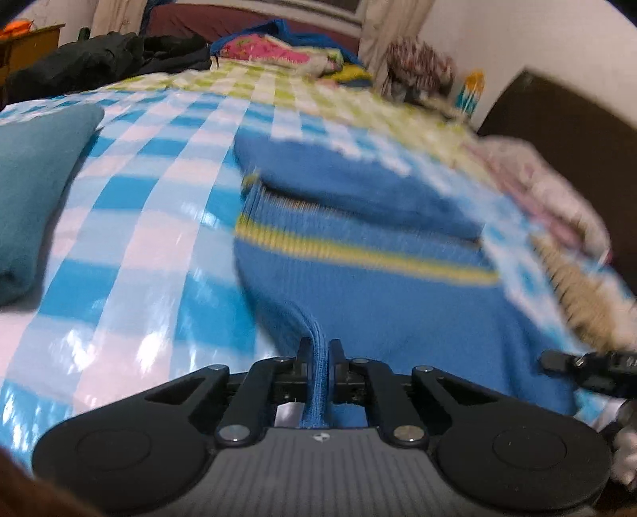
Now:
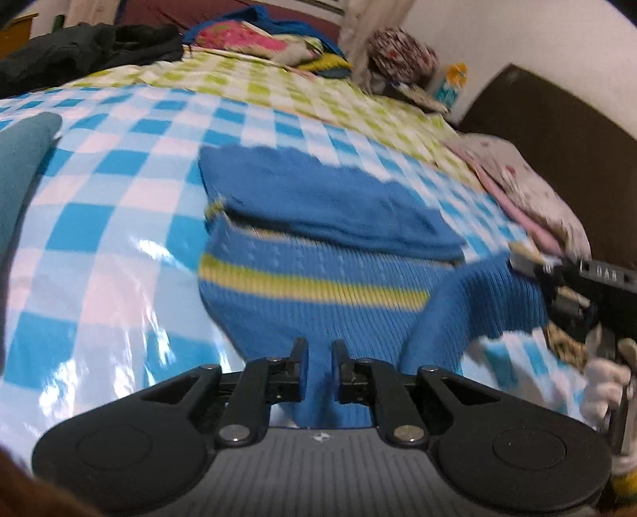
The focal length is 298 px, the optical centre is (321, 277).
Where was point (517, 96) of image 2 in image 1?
[533, 99]
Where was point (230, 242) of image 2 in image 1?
[264, 208]
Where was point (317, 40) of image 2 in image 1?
[338, 51]
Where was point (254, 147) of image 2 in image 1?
[283, 142]
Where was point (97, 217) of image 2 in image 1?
[141, 186]
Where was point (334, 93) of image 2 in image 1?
[356, 101]
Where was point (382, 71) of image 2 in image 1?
[402, 81]
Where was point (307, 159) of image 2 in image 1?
[332, 151]
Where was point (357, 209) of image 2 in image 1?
[379, 189]
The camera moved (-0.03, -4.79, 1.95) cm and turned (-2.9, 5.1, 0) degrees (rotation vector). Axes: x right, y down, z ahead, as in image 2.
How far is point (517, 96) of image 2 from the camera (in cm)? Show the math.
Same point in image 1: (533, 99)
Lens distortion: too large to triangulate
Depth by eye ~ 107.7 cm
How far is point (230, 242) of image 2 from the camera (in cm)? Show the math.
Same point in image 1: (264, 208)
Lens distortion: small
Without the rotation = (264, 208) rotated by (2.9, -5.1, 0) degrees = (235, 190)
Shift in y = 190 - 242 = -52 px
Pixels from centre = 190 - 277 = -87 px
Depth = (focal length * move down - pixels from centre * move ahead) / shift = (298 * (-4.79) - (-87) * 1.95) / (-52) = (-1427.42 - (-169.65)) / (-52) = -1257.77 / (-52) = 24.2 cm
